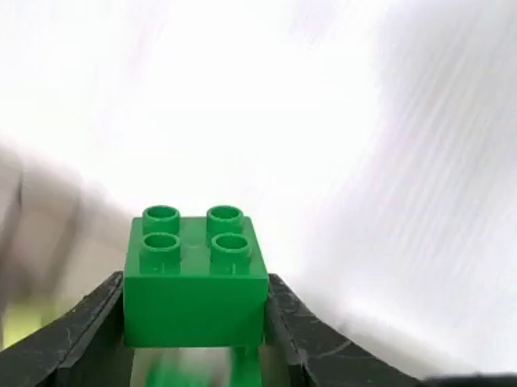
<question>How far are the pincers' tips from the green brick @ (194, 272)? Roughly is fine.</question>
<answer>About 1 inch from the green brick @ (194, 272).</answer>
